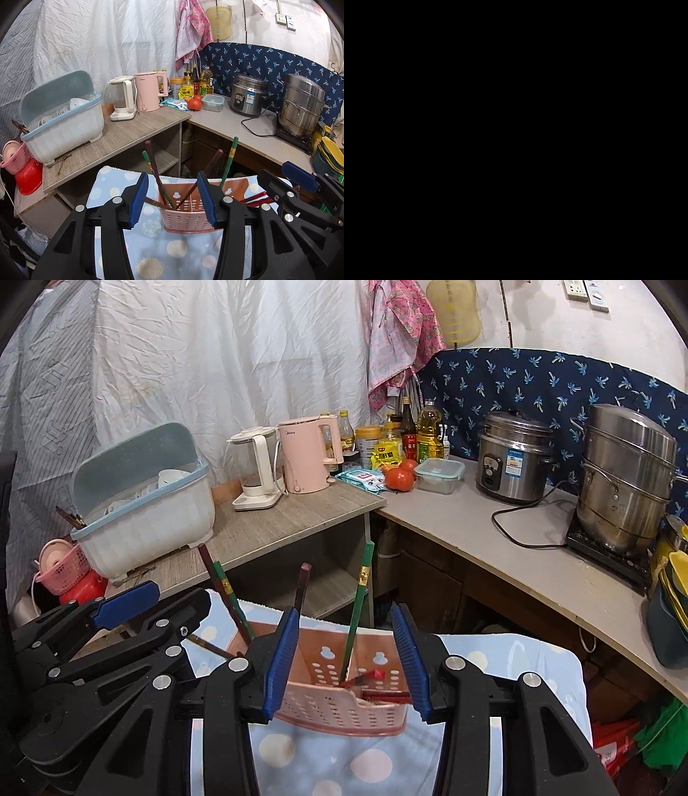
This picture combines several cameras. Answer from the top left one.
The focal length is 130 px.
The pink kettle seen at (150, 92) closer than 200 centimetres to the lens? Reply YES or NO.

YES

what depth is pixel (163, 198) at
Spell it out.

Twenty-five centimetres

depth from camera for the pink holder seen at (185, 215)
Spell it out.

Twenty-one centimetres

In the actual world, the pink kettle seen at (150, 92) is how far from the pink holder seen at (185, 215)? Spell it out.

Sixty-seven centimetres

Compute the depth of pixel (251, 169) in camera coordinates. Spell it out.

Sixty-five centimetres

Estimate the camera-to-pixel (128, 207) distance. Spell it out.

Seven centimetres

